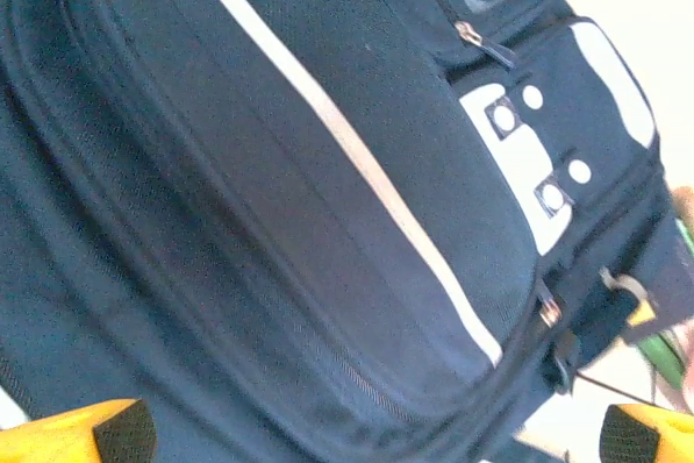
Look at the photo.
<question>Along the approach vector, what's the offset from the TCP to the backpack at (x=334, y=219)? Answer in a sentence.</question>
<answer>Along where the gripper points, the separation between its tips and the backpack at (x=334, y=219) is 98 millimetres.</answer>
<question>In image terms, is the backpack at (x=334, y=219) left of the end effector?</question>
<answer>Yes.</answer>
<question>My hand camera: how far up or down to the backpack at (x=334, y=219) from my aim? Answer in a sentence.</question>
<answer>Relative to where the jaws point in the wrist view, the backpack at (x=334, y=219) is 6 millimetres up.</answer>
